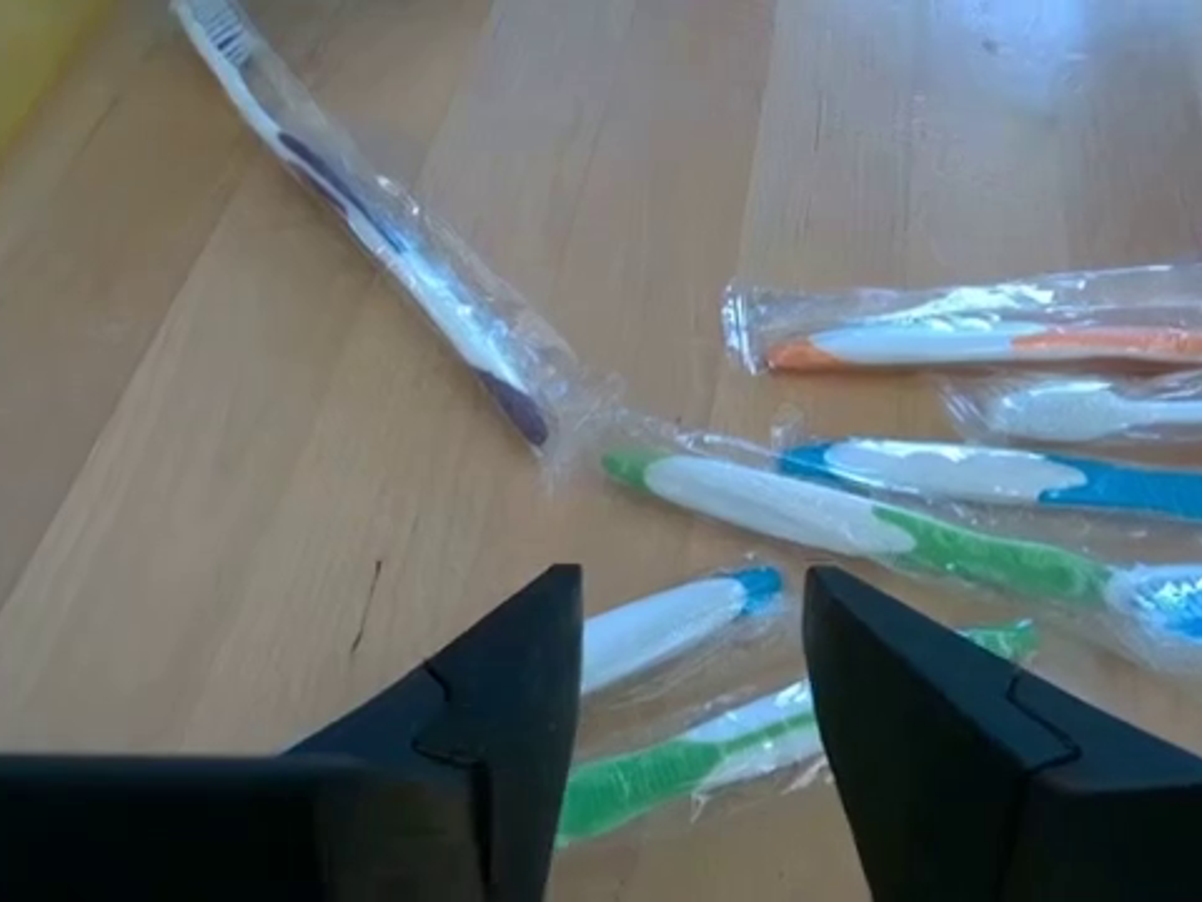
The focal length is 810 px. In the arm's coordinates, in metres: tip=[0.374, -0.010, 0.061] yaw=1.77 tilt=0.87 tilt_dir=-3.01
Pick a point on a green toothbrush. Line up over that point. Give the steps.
Green toothbrush: at (755, 740)
Going straight down, the gripper lands at: (641, 709)
Gap right in the image ≈ 0.021 m
Gap up in the image ≈ -0.007 m
Image right, in the arm's axes = (cos(yaw), sin(yaw)) = (cos(1.77), sin(1.77)) = (-0.198, 0.980)
Image up, in the arm's axes = (-sin(yaw), cos(yaw)) = (-0.980, -0.198)
Move = gap right × image right + gap up × image up = 0.021 × (-0.198, 0.980) + (-0.007) × (-0.980, -0.198) = (0.003, 0.022) m
New position = tip + move = (0.374, -0.010) + (0.003, 0.022) = (0.377, 0.012) m
Length of the move = √(0.003² + 0.022²) = 0.022 m
Lined up to begin with (within 0.02 m)? 0.022 ≥ 0.02, so no
